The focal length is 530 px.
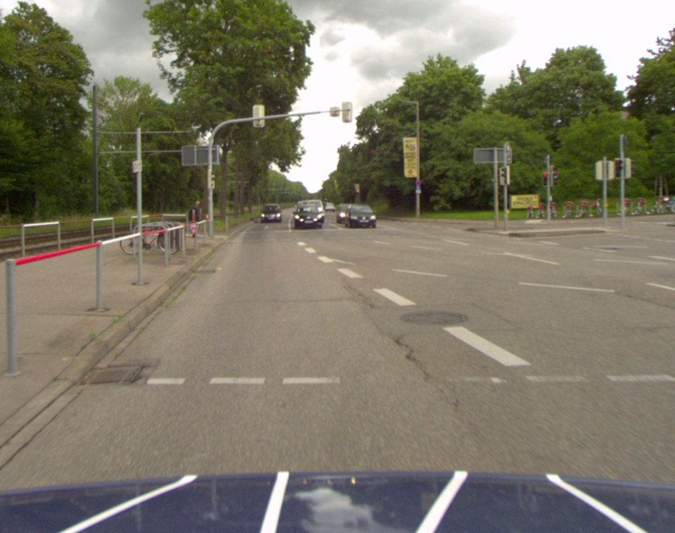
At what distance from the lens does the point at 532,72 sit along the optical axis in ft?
176

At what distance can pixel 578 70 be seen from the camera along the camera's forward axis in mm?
49426

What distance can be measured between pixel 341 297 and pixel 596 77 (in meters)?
49.2

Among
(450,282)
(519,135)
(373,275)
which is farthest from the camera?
(519,135)

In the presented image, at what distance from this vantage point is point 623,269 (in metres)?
11.6

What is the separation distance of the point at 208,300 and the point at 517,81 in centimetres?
5378

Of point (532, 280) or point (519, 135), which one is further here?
point (519, 135)

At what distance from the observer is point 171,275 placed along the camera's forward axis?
38.1 ft

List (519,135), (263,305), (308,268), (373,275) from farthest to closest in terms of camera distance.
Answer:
1. (519,135)
2. (308,268)
3. (373,275)
4. (263,305)

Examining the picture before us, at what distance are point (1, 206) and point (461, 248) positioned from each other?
3146cm

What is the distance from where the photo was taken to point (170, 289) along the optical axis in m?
9.81

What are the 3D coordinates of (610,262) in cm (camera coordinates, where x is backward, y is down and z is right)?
(-1288, -16, 614)

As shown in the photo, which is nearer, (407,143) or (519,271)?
(519,271)

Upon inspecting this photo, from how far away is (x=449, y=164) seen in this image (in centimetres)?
5458

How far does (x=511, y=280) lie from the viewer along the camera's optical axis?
1031 centimetres

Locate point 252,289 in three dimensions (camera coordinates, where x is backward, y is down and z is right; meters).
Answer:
(-10.55, 0.44, -1.79)

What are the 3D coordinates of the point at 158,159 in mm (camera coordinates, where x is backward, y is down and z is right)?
(-55906, -11891, -20227)

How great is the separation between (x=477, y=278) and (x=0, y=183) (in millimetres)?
27306

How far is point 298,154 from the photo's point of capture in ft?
178

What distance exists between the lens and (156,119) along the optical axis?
56433 millimetres

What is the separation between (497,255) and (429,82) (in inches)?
1620

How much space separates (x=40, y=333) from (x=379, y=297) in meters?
4.93

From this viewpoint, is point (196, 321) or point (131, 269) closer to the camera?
point (196, 321)
